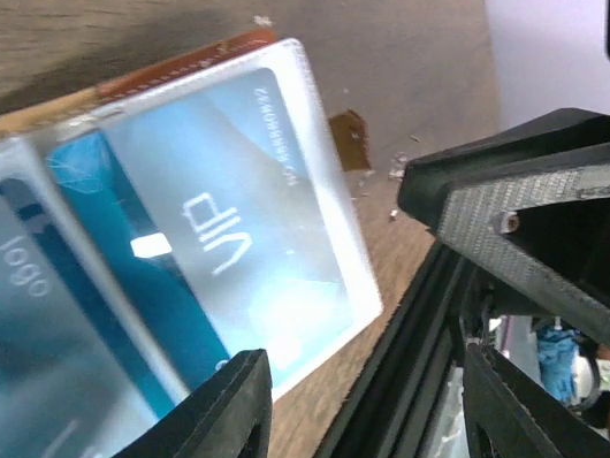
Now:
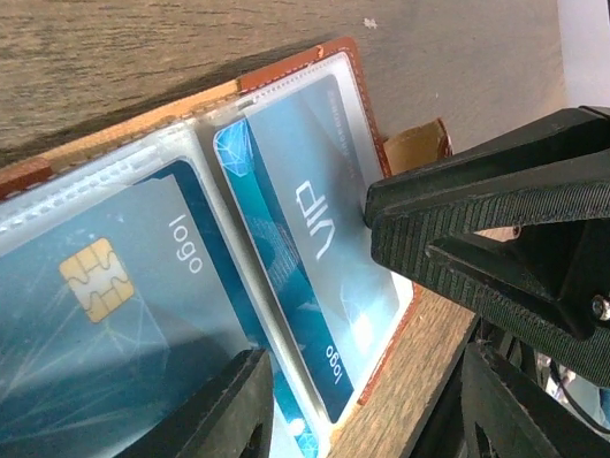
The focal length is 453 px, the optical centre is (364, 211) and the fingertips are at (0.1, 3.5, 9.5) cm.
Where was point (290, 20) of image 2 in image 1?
[161, 20]
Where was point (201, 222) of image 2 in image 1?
[45, 243]
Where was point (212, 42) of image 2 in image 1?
[60, 47]
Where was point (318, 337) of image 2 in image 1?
[209, 353]
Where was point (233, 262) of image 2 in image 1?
[92, 283]
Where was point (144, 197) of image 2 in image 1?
out of view
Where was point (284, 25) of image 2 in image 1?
[154, 26]
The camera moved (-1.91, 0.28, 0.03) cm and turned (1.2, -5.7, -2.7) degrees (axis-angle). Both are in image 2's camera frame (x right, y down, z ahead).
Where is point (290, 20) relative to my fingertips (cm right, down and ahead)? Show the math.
Same point in image 1: (161, 20)
Lens distortion: small
Without the rotation = (161, 20) rotated by (-1.2, 5.7, 2.7) degrees = (223, 30)
Disparity in x = 223 − 290 = -67 px
Pixels from centre = 223 − 364 = -141 px
Depth = (focal length × move right − pixels from centre × move ahead) / disparity = (453 × (-1.91) − (-141) × 0.03) / (-67) = (-865.23 − (-4.23)) / (-67) = -861 / (-67) = 12.9 cm
Right of the camera = (x − centre x) × depth / focal length = (290 − 364) × 12.9 / 453 = -2.1 cm
Down from the camera = (y − centre y) × depth / focal length = (20 − 211) × 12.9 / 453 = -5.4 cm
Offset = (right, down, depth) − fingertips = (-2.1, -5.4, 12.9) − (0.1, 3.5, 9.5) = (-2.2, -8.9, 3.4) cm
Between the fingers? no
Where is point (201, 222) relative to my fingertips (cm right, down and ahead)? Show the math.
Same point in image 1: (45, 243)
Lens distortion: small
Without the rotation = (45, 243) rotated by (-1.2, 5.7, 2.7) degrees = (107, 237)
Disparity in x = 107 − 201 = -94 px
Pixels from centre = 107 − 364 = -257 px
Depth = (focal length × move right − pixels from centre × move ahead) / disparity = (453 × (-1.91) − (-257) × 0.03) / (-94) = (-865.23 − (-7.71)) / (-94) = -857.52 / (-94) = 9.1 cm
Right of the camera = (x − centre x) × depth / focal length = (201 − 364) × 9.1 / 453 = -3.3 cm
Down from the camera = (y − centre y) × depth / focal length = (222 − 211) × 9.1 / 453 = 0.2 cm
Offset = (right, down, depth) − fingertips = (-3.3, 0.2, 9.1) − (0.1, 3.5, 9.5) = (-3.4, -3.3, -0.4) cm
Between the fingers? no
